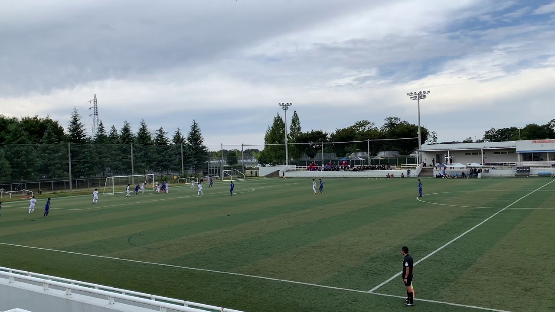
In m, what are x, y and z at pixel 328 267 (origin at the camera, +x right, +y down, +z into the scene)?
(1.70, 3.72, 13.79)

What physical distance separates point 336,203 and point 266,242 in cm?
1407

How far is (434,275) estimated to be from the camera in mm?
12500

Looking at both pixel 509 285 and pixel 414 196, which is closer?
pixel 509 285

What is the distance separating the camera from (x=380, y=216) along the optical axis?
78.7ft

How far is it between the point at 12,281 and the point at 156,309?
3863mm

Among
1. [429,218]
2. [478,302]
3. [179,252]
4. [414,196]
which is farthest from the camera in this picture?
[414,196]

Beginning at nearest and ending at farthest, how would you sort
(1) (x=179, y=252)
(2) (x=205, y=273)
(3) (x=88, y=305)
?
(3) (x=88, y=305)
(2) (x=205, y=273)
(1) (x=179, y=252)

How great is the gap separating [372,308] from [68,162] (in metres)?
59.2

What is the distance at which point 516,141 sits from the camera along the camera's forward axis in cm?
6756

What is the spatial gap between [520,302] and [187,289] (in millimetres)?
8776

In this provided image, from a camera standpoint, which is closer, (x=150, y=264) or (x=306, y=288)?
(x=306, y=288)

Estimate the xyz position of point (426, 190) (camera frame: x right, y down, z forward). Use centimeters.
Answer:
(1471, 337, 4097)

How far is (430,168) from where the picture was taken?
6925 cm

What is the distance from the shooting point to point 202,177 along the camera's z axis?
7300cm

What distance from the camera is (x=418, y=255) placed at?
14844 millimetres

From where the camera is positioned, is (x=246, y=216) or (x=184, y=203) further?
(x=184, y=203)

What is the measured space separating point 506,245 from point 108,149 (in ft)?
203

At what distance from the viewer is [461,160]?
73688 mm

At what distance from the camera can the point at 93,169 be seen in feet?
208

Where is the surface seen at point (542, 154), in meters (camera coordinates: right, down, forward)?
(42.57, -0.31, 66.50)

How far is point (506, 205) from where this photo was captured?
2728cm

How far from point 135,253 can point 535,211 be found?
2218 centimetres
